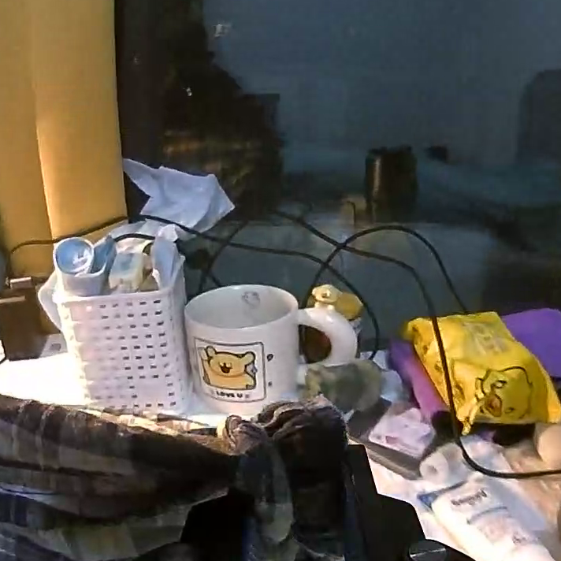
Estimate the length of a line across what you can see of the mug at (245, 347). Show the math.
Actual size ≈ 13.2 cm
Edge pixels: (192, 364), (344, 317)
Size in pixels = √((344 - 192)² + (364 - 317)²) = 159 px
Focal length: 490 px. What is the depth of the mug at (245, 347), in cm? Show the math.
Distance from the camera = focal length × actual size / size in pixels = 490 × 13.2 / 159 = 40.7 cm
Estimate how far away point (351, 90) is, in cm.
44.3
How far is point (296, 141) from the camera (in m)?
0.453
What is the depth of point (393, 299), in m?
0.527
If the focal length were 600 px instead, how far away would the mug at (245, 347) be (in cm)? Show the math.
Distance from the camera = focal length × actual size / size in pixels = 600 × 13.2 / 159 = 49.8 cm
